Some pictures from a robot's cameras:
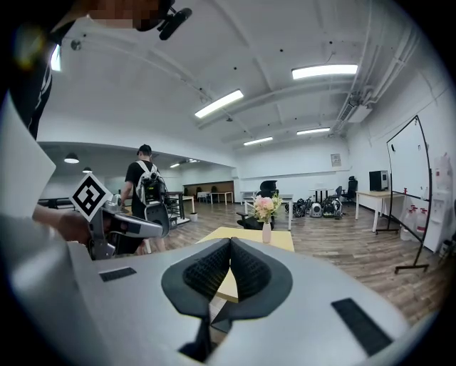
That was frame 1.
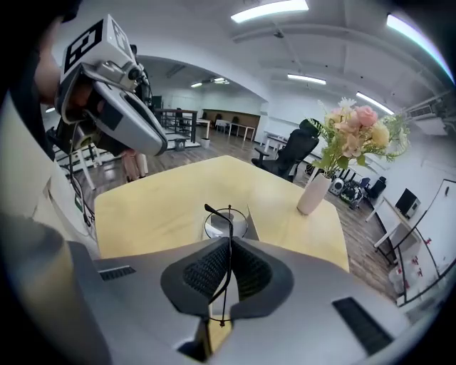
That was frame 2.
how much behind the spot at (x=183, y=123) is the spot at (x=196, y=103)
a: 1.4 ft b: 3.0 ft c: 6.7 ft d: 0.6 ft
c
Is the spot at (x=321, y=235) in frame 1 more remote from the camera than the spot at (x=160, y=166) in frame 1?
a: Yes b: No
b
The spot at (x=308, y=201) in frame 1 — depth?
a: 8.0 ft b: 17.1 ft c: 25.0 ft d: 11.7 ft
d
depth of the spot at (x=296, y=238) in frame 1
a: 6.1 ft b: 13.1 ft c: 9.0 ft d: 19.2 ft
a
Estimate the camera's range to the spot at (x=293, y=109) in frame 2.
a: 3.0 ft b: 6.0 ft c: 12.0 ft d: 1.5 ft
c
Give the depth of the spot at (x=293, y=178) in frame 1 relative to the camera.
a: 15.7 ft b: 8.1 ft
a
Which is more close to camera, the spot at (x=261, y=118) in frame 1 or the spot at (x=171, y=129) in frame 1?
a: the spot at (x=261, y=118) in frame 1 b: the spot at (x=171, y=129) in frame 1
b
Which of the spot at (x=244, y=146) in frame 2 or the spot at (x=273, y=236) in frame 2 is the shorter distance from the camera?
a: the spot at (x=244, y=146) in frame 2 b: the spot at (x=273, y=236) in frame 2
b
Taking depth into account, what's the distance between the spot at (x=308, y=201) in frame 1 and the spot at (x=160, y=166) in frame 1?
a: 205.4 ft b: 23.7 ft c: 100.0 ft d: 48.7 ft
b
